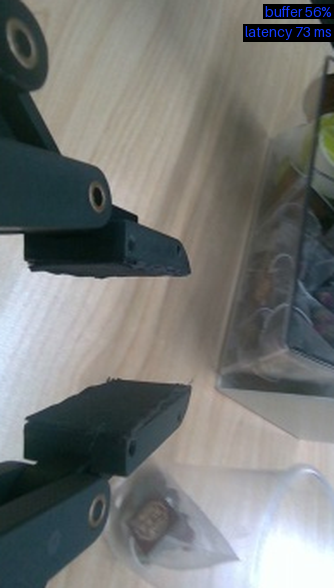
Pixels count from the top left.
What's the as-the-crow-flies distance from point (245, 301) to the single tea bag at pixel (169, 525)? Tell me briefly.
Somewhere around 6 in.
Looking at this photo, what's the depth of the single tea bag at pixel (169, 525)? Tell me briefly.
Approximately 6 in.
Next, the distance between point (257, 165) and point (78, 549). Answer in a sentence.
That's roughly 13 in.
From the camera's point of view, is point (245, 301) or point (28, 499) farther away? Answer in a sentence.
It's point (245, 301).
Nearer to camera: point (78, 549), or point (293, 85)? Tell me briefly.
Looks like point (78, 549).
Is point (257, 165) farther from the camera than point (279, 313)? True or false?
True
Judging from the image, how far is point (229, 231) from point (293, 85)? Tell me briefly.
About 10 in, straight-line.
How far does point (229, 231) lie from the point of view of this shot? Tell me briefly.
Close to 12 in.
